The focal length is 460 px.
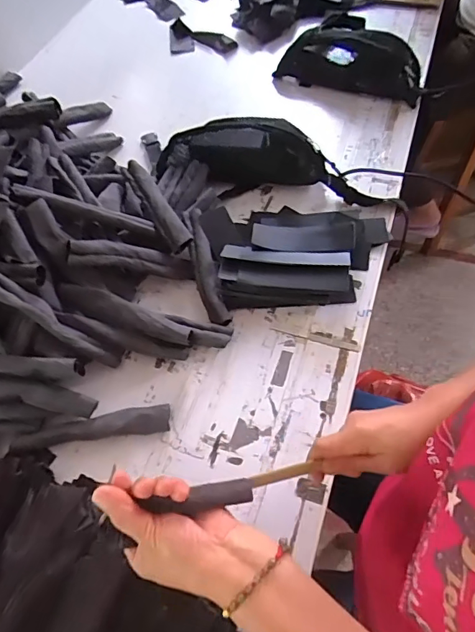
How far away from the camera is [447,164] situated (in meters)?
1.582

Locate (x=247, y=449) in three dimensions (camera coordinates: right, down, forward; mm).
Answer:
(12, 160, 556)

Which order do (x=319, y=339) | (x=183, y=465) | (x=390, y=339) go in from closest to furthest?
(x=183, y=465)
(x=319, y=339)
(x=390, y=339)

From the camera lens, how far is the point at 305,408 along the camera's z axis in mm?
575

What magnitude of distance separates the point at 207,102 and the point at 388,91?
0.464 m

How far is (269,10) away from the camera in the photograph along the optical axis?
0.997m

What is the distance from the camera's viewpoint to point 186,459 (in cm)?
55.9

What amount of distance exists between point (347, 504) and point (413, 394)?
25.65 inches

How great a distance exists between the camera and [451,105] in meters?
1.148

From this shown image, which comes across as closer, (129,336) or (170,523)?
(170,523)

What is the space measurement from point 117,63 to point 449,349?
1298 mm

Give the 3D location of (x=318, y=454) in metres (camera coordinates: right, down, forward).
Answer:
(0.079, 0.134, 0.446)

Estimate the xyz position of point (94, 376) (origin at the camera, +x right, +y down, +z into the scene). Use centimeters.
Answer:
(-18.6, 7.9, 61.1)

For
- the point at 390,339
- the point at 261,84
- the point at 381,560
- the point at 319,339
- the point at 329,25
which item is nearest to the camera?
the point at 381,560

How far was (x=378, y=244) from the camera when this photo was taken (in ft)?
2.264

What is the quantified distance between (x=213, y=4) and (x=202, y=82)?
0.205 metres

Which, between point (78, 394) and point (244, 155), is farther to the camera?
point (244, 155)

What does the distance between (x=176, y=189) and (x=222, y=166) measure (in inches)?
3.87

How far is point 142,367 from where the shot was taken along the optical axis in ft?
2.054

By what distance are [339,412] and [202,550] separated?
0.854 feet

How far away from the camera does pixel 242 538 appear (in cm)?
37.9

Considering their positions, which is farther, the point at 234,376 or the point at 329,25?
the point at 329,25

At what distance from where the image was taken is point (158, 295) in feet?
2.222
